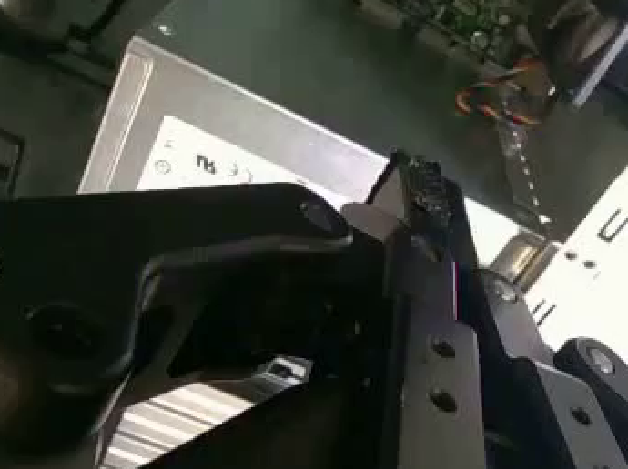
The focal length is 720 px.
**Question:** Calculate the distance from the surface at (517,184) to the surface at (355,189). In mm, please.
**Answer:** Roughly 63 mm.

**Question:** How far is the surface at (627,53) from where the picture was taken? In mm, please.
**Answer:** Roughly 196 mm.

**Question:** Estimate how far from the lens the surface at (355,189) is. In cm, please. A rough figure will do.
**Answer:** Roughly 22 cm.

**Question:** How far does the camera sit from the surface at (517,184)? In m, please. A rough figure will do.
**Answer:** Roughly 0.25 m.

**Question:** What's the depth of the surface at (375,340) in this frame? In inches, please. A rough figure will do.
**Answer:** Roughly 4 in.

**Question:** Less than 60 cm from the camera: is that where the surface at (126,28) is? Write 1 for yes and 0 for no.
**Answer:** 1

